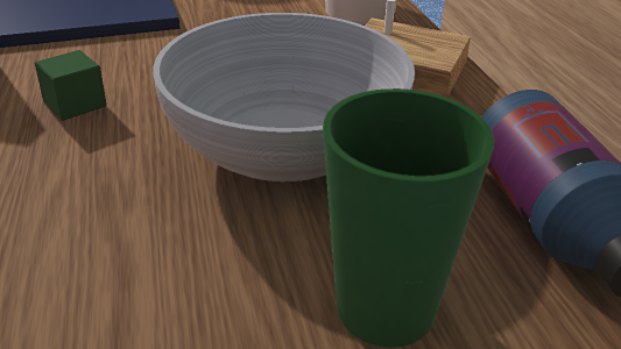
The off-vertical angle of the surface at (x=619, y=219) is 55°.
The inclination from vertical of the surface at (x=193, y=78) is 28°.
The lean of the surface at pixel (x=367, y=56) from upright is 16°.
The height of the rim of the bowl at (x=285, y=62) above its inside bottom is 5.8 cm.
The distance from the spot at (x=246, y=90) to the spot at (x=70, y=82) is 12.0 cm.
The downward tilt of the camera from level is 37°.
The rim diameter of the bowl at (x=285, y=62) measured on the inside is 15.1 cm.
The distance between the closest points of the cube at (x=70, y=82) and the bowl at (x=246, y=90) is 6.4 cm.
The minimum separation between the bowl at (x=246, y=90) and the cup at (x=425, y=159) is 3.7 cm.
